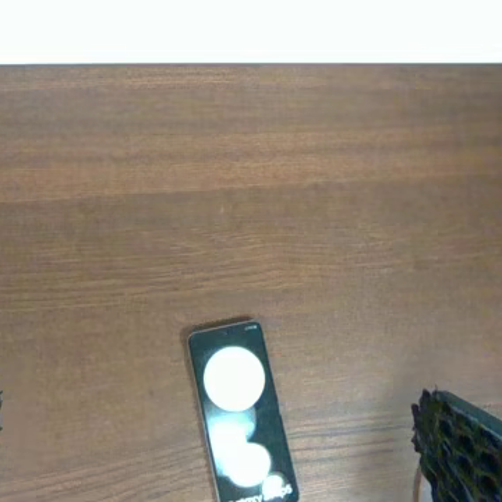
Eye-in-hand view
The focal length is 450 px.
Question: To center the small black rectangular phone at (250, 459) on the gripper's axis, what sideways and vertical motion is required (cm)?
Answer: 3.1 cm right; 27.2 cm down

Question: How much approach distance remains between the fingertips and the small black rectangular phone (cm)?
Answer: 21.0 cm

